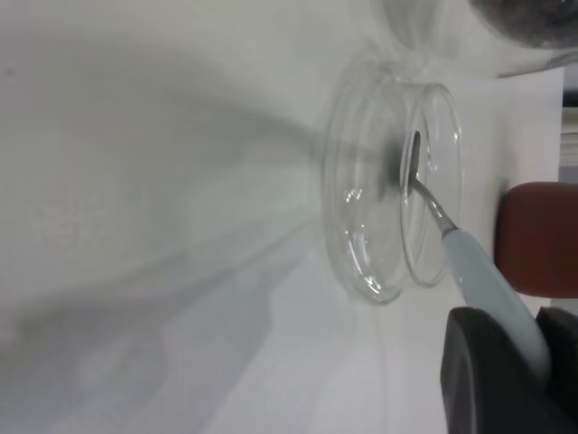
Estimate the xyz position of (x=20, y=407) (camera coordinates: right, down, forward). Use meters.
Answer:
(-0.048, 0.032, 0.098)

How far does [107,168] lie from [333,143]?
9.9cm

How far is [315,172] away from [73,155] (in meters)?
0.093

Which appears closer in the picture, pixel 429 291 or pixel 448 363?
pixel 448 363

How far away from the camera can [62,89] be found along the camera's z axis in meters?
0.101

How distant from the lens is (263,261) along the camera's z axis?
16.1 centimetres

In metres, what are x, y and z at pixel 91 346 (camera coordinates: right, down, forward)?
(-0.040, 0.024, 0.110)

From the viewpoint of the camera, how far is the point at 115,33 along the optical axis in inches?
4.36

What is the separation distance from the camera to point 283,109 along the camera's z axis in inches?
6.50

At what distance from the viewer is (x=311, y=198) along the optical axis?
18.2cm

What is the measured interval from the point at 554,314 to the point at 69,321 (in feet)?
0.330

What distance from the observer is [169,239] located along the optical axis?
5.00 inches

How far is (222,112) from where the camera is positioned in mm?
141

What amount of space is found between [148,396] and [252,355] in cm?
4.0

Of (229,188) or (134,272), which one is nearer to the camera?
(134,272)

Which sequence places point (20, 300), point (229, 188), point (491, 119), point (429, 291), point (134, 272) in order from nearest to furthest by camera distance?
point (20, 300), point (134, 272), point (229, 188), point (429, 291), point (491, 119)

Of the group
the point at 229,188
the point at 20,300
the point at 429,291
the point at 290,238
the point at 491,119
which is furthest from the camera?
the point at 491,119

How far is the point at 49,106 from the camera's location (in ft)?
0.326

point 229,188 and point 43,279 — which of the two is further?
point 229,188

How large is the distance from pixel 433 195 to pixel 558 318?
17.5 cm

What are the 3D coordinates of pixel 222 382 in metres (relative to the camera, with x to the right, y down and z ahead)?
(-0.019, 0.042, 0.147)

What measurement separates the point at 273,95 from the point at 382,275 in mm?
109

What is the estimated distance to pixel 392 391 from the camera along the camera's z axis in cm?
25.8
